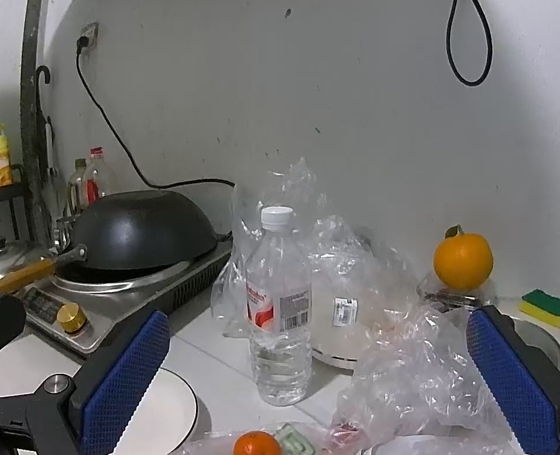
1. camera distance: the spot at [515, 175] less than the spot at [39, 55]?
yes
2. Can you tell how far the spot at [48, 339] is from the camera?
About 49.0 cm from the camera.
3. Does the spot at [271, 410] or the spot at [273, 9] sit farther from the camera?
The spot at [273, 9], by depth.
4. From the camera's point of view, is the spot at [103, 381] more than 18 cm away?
no
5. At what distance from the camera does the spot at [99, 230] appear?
The spot at [99, 230] sits about 56.3 cm away.
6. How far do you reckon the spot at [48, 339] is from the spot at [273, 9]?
approx 73.4 cm
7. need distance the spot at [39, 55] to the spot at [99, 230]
That's roughly 94.0 cm.
